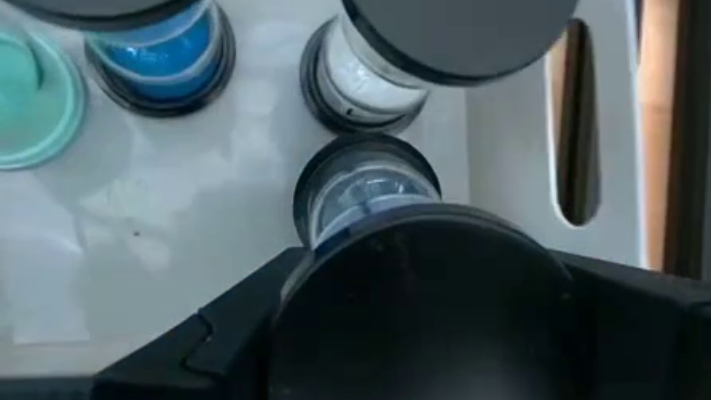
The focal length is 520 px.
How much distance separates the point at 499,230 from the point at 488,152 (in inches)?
4.61

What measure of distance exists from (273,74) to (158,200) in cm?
5.8

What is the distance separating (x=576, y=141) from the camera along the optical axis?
0.659 ft

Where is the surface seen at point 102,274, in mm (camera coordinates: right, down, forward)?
(-81, 24, 168)

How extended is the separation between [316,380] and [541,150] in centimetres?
11.4

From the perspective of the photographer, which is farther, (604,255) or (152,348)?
(604,255)

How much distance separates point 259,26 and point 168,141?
5.1 cm

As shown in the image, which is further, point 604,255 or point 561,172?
point 561,172

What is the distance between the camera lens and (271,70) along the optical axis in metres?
0.18

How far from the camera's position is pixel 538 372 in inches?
2.92

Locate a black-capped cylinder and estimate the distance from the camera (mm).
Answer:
(416, 335), 72 mm

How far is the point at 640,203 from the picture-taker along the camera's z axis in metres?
0.12

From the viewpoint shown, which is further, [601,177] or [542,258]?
[601,177]

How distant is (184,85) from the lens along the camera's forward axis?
0.16 m

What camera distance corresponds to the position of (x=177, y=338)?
0.07 metres

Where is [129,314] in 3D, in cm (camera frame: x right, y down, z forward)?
(-7.3, 3.7, 16.9)

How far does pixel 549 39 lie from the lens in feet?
0.30

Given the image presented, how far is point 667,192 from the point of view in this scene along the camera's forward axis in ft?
0.72
